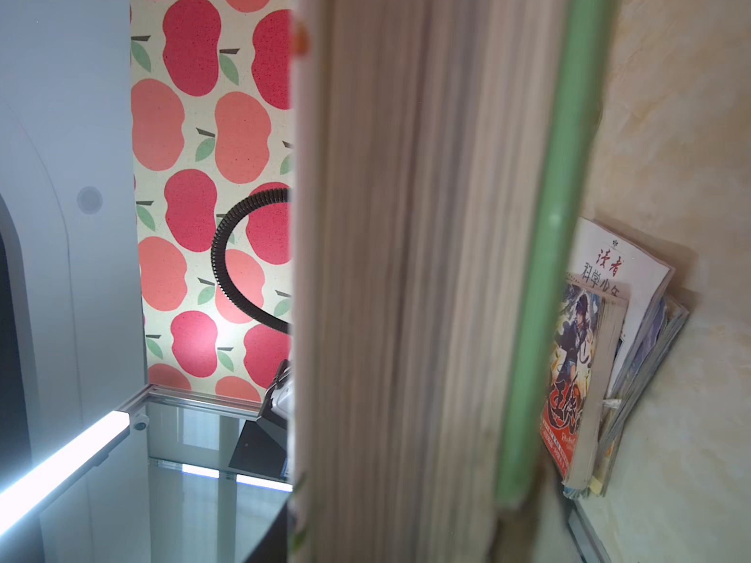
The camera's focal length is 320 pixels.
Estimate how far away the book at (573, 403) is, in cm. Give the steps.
Actual span: about 20.9 cm
Edges: (559, 470), (597, 289)
Apparent span = sqrt((597 - 559)^2 + (470 - 289)^2) = 185 px
Distance from the camera = focal length * actual span / apparent span = 320 * 20.9 / 185 = 36.2 cm
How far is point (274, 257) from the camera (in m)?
0.813
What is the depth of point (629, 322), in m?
0.327
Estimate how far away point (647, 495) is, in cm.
30.7
